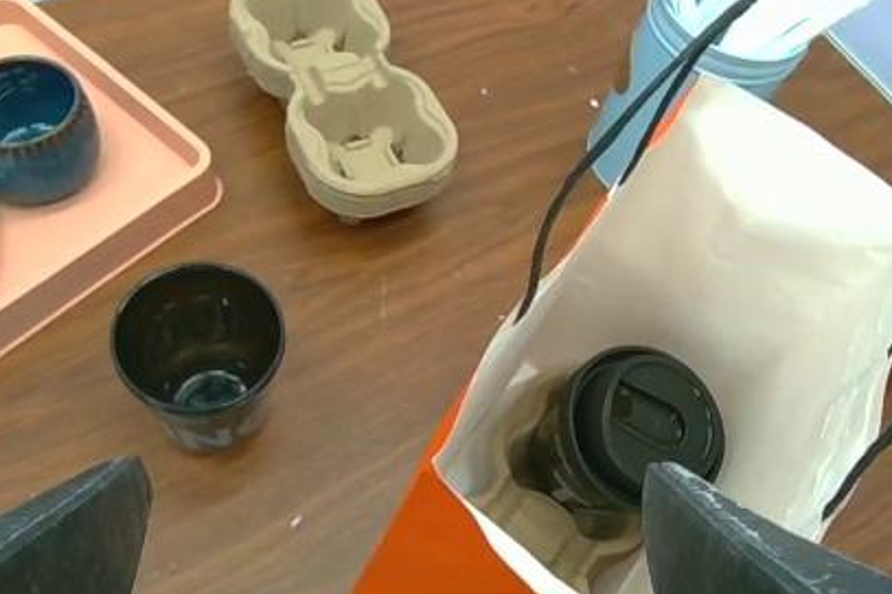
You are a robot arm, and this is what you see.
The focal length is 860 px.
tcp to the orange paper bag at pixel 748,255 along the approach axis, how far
I'd say 0.209 metres.
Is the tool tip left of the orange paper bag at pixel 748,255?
Yes.
